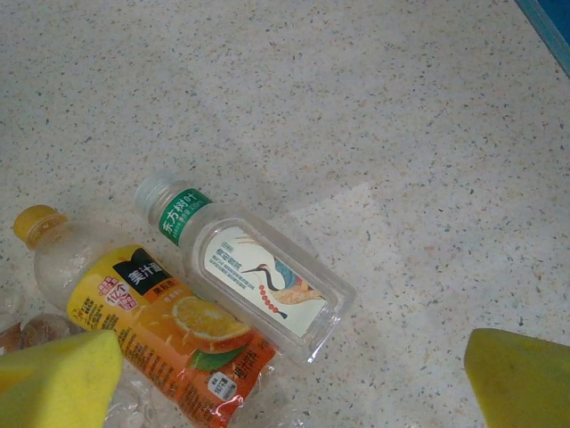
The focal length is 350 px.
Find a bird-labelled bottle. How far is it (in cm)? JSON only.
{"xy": [244, 267], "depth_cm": 20.6}
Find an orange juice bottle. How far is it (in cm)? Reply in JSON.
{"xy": [202, 357], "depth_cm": 19.4}
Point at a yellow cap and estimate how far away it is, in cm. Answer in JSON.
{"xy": [38, 218], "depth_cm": 24.1}
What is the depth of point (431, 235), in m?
0.259
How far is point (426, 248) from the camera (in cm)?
25.8
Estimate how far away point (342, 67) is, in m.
0.301
